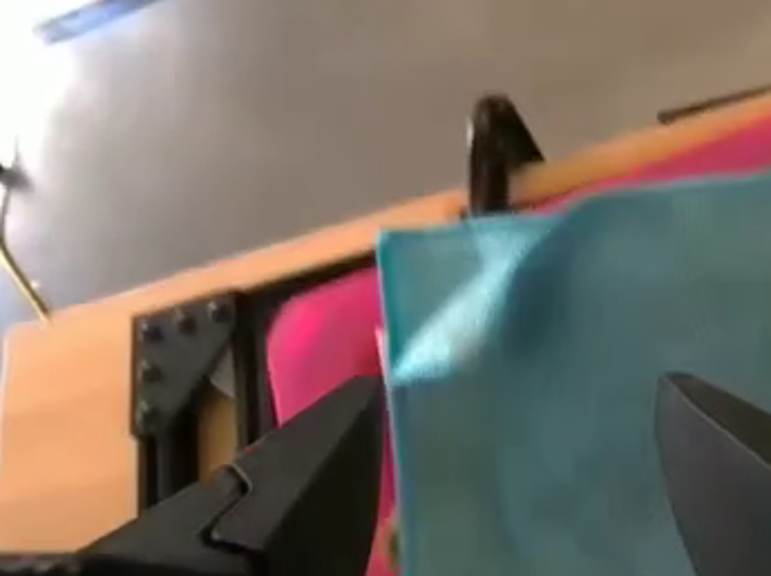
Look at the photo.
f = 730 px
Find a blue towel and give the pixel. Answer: (x=729, y=300)
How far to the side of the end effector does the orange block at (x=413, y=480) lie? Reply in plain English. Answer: This image doesn't seem to have an orange block in it.
